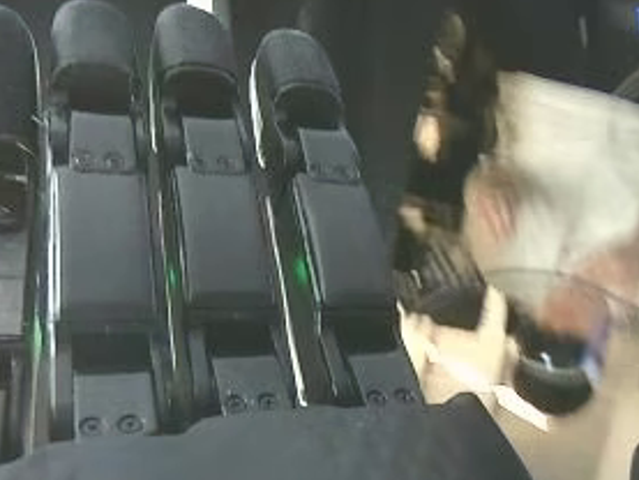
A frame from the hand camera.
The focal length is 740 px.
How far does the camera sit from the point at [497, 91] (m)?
1.373
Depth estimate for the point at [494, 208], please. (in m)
1.355
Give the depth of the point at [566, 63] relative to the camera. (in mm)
1260
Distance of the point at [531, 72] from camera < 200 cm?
yes
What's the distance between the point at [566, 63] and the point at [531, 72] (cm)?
6.6
